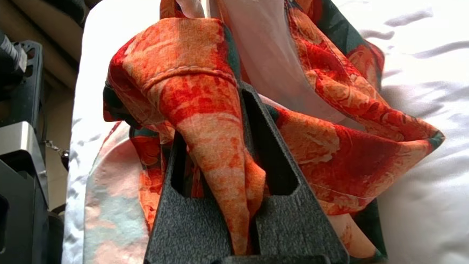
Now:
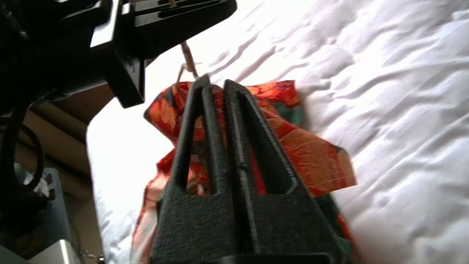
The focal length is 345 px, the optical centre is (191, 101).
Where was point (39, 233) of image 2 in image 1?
[3, 108]
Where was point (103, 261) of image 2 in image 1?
[67, 157]
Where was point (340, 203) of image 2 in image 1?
hidden
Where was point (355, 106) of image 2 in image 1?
[419, 67]
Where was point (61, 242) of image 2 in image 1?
[23, 124]
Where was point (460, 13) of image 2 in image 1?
out of view
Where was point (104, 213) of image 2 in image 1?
[80, 107]
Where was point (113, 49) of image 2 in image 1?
out of view
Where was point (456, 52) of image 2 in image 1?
out of view
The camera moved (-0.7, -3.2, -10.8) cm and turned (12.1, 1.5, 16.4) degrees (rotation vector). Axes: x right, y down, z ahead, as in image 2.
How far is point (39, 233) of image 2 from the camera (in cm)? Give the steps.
In image 1: (3, 108)
Lens distortion: small
Without the rotation = (3, 108) rotated by (-12.1, -1.5, -16.4) degrees = (3, 240)
Shift in x = 3 - 39 = -36 px
Pixels from centre = 3 - 191 = -188 px
Depth = (focal length × move right - pixels from centre × move ahead) / shift = (345 × (-0.7) - (-188) × (-10.8)) / (-36) = (-241.5 - 2030.4) / (-36) = -2271.9 / (-36) = 63.1 cm
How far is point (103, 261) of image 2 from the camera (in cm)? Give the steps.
In image 1: (67, 157)
Lens distortion: small
Without the rotation = (67, 157) rotated by (-12.1, -1.5, -16.4) degrees = (81, 273)
Shift in x = 81 - 103 = -22 px
Pixels from centre = 81 - 191 = -110 px
Depth = (focal length × move right - pixels from centre × move ahead) / shift = (345 × (-0.7) - (-110) × (-10.8)) / (-22) = (-241.5 - 1188) / (-22) = -1429.5 / (-22) = 65.0 cm
